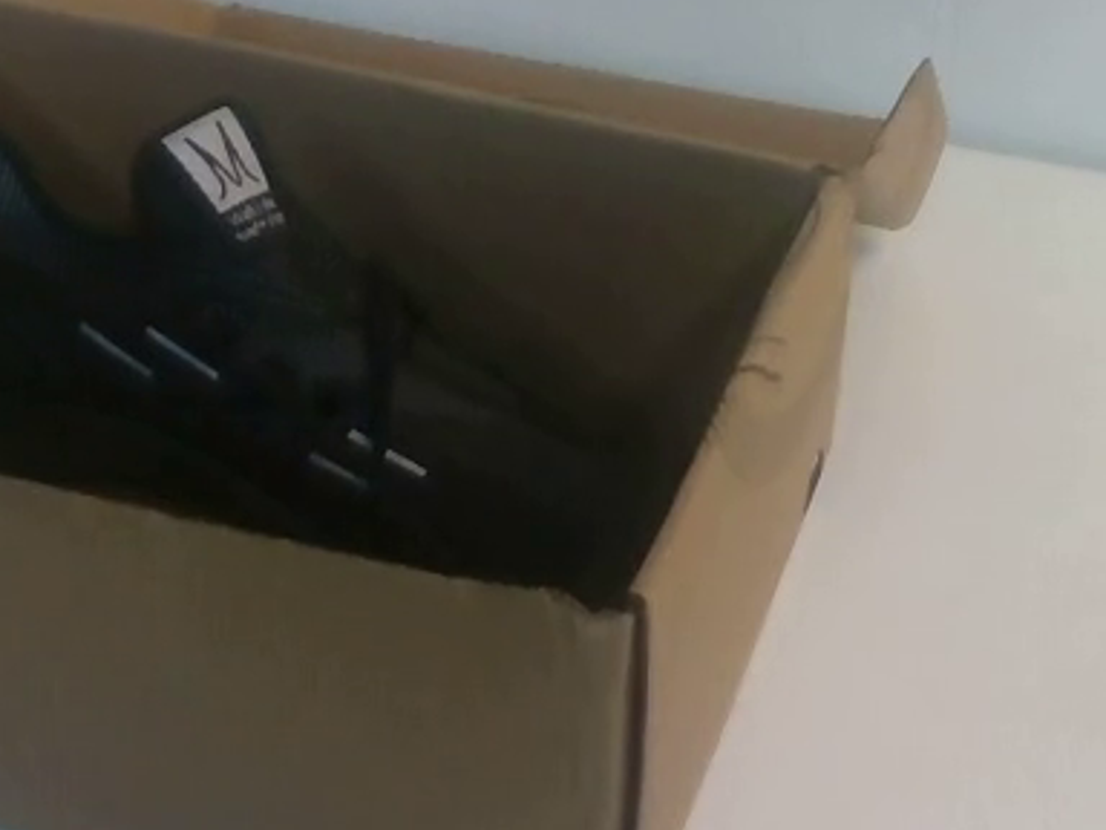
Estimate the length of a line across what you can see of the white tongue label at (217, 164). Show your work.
True size ≈ 2.7 cm
Endpoints: (196, 123), (238, 205)
Size in the image = √((238 - 196)² + (205 - 123)²) = 92 px
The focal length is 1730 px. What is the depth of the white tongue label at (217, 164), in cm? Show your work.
Distance = focal length · true size / size in the image = 1730 · 2.7 / 92 = 50.8 cm
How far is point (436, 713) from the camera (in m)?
0.366
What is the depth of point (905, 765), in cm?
47.4
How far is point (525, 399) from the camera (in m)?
0.514
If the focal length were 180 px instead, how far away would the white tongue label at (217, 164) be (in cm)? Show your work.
Distance = focal length · true size / size in the image = 180 · 2.7 / 92 = 5.3 cm
